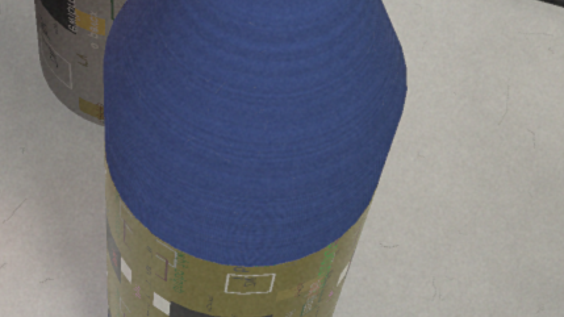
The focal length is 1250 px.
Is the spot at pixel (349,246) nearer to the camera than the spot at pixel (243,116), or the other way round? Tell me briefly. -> Closer: the spot at pixel (243,116)
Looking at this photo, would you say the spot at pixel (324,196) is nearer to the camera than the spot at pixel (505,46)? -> Yes
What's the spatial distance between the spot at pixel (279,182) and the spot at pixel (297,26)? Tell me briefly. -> Estimated: 0.04 metres.
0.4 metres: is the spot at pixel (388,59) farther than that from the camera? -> No
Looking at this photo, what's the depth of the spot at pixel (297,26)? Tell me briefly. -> Estimated at 0.27 metres.
